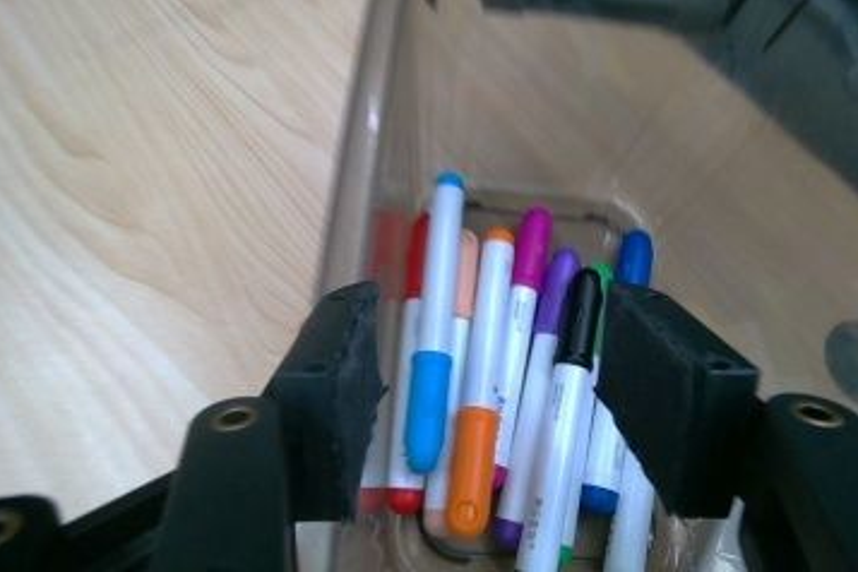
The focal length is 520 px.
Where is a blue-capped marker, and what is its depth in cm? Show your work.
Pixel: (431, 361)
Opposite edges: (421, 472), (450, 173)
Apparent size = sqrt((450 - 421)^2 + (472 - 173)^2) = 300 px
Actual size ≈ 13.2 cm
Depth = focal length * actual size / apparent size = 520 * 13.2 / 300 = 22.9 cm
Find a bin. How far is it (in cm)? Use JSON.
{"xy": [580, 111], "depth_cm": 24.1}
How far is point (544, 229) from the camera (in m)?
0.257
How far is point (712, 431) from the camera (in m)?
0.072
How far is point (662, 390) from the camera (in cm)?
7.9
